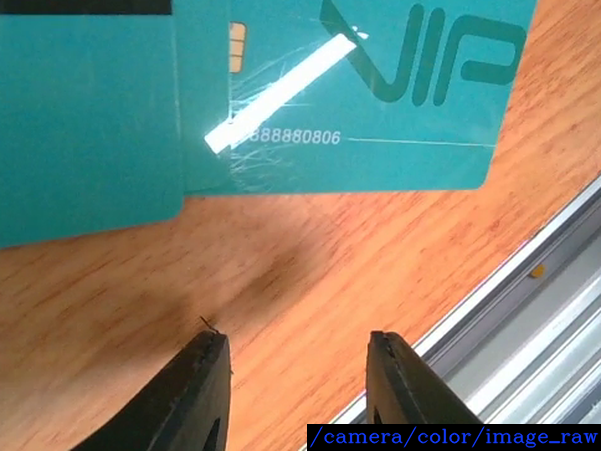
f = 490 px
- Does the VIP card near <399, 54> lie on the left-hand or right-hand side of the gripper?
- Right.
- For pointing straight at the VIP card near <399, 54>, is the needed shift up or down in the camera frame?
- Up.
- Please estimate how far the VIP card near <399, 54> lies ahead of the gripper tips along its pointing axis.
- 3.0 centimeters.
